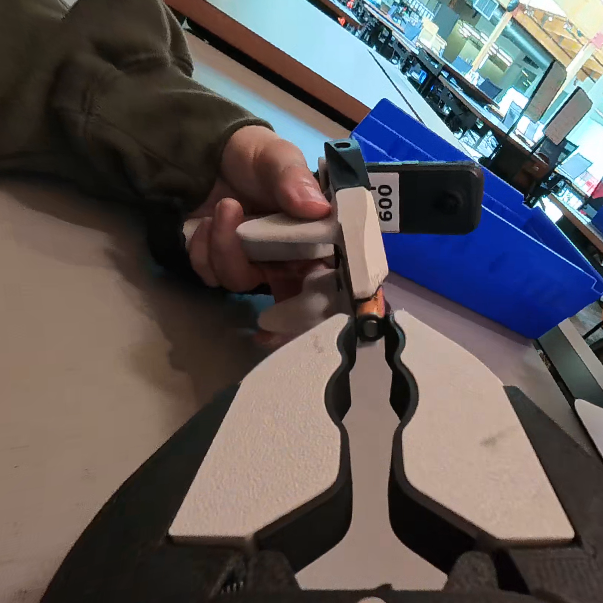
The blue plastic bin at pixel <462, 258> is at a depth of 38 cm.
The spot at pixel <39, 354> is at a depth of 19 cm.
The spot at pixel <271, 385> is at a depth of 10 cm.
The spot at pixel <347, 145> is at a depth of 20 cm.
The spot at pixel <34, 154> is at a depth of 27 cm.
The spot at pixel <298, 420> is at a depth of 8 cm.
